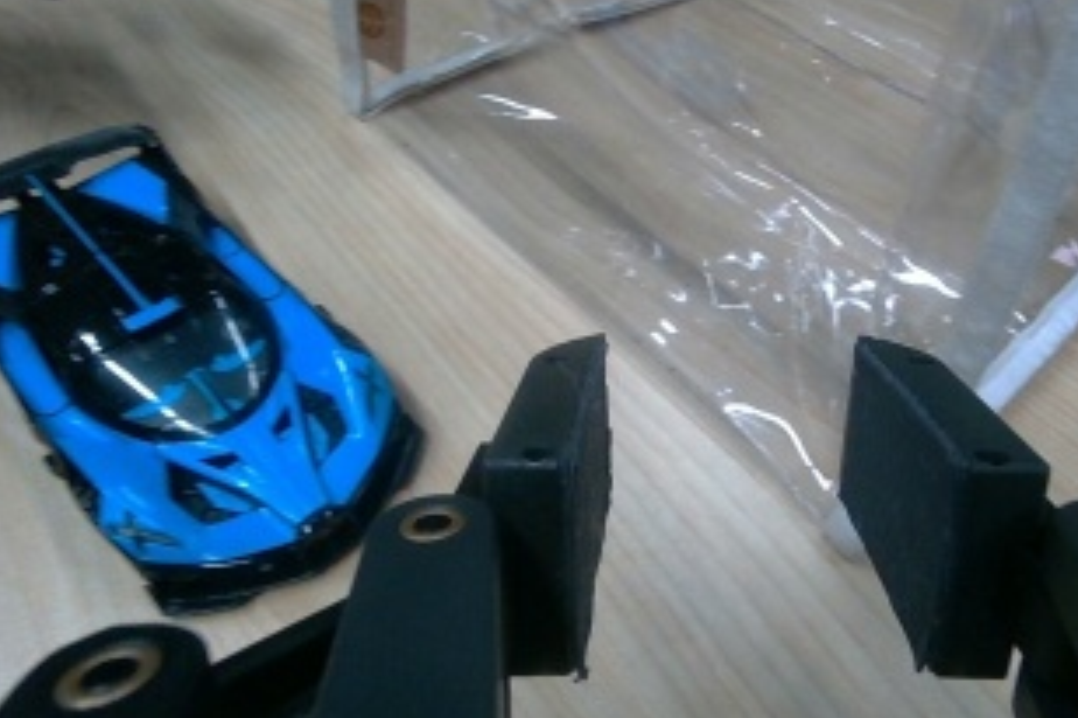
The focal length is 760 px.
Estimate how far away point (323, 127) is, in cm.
28.8
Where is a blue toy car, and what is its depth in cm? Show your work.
Pixel: (229, 432)
Edge pixels: (47, 439), (268, 267)
Size in pixels = sqrt((268 - 47)^2 + (439 - 267)^2) = 280 px
Physical size ≈ 6.2 cm
Depth = focal length * physical size / size in pixels = 760 * 6.2 / 280 = 16.8 cm
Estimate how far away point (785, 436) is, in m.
0.204
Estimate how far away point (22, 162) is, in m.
0.208
